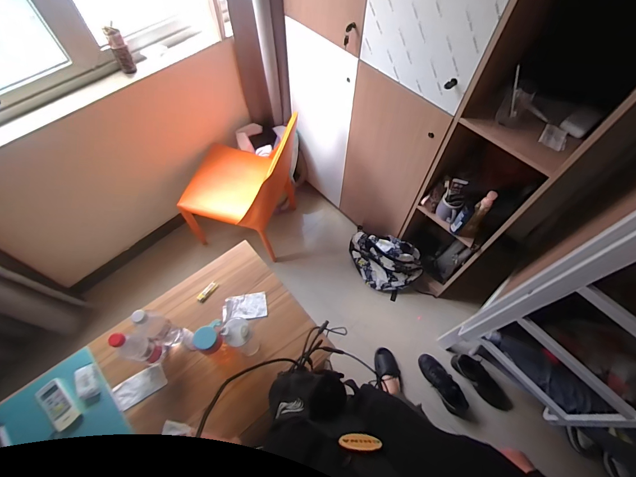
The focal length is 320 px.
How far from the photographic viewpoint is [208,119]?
76.94 inches

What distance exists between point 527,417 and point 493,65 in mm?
1591

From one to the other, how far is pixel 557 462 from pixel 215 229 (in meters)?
2.163

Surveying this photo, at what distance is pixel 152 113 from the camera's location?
5.528ft

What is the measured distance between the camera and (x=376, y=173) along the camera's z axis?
1634 mm

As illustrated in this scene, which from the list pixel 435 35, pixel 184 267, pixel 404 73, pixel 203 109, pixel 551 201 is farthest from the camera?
pixel 184 267

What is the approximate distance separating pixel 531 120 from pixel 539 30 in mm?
259

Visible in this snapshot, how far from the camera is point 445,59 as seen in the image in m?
0.958

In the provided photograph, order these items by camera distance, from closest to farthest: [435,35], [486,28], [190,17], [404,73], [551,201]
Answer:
[486,28]
[435,35]
[404,73]
[190,17]
[551,201]

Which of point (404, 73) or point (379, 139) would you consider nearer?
point (404, 73)

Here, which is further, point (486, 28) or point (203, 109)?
point (203, 109)

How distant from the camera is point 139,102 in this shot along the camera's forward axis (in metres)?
1.560

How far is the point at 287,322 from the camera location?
98.7 centimetres

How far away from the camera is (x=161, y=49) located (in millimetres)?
1409

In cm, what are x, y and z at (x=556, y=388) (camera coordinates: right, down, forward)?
(89.9, 56.8, 120.2)

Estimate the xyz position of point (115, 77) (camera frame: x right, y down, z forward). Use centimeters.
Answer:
(-87.3, -69.4, 137.1)

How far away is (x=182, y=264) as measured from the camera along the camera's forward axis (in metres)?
2.103

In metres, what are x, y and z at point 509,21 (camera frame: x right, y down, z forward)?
(0.472, -0.535, 0.786)

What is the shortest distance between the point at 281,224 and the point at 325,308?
2.303 feet

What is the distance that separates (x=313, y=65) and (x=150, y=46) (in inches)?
28.11

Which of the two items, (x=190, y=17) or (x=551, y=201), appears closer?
(x=190, y=17)

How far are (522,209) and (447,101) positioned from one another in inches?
17.40

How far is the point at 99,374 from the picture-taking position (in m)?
0.888
